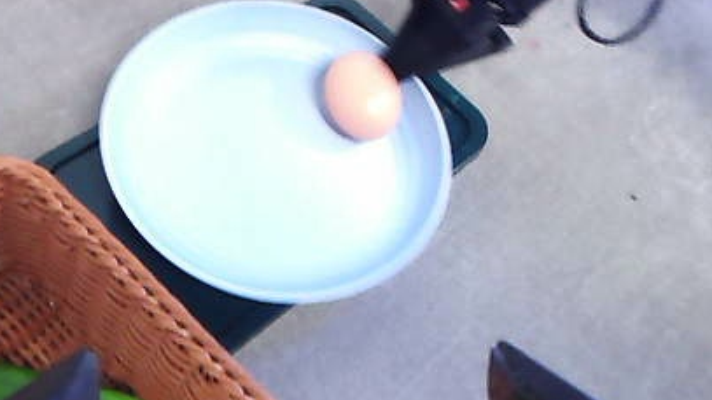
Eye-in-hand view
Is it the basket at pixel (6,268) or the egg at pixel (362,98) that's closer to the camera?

the basket

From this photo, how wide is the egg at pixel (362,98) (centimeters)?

around 5.1 centimeters

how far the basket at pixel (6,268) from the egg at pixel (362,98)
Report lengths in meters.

around 0.233 meters

